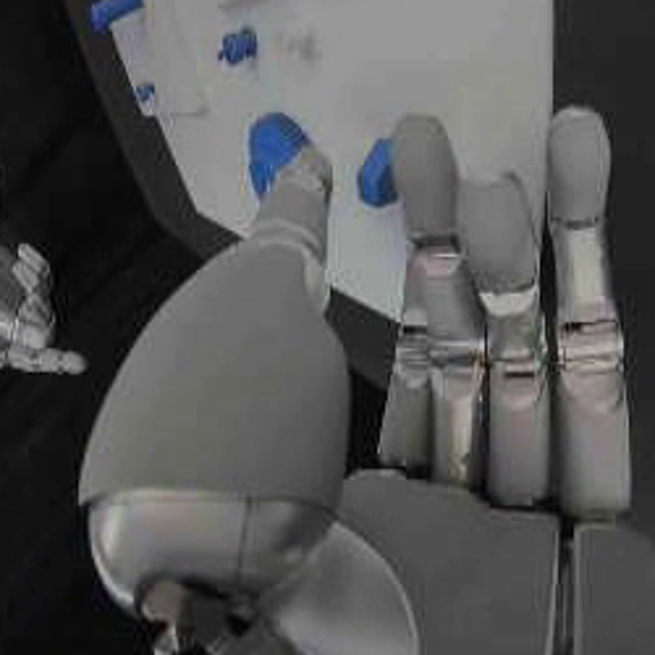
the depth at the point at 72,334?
roughly 1076 mm
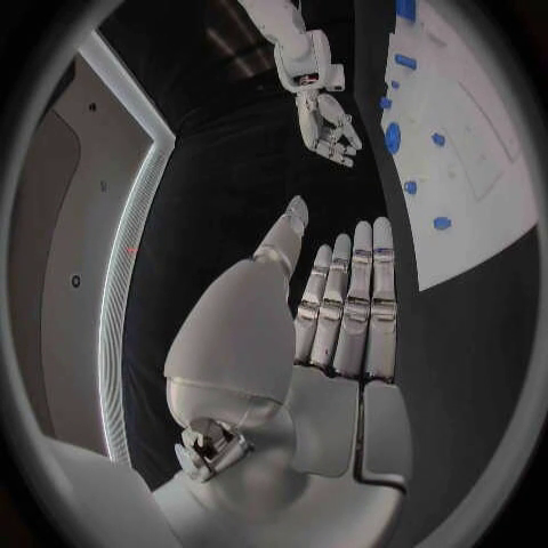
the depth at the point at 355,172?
roughly 646 mm
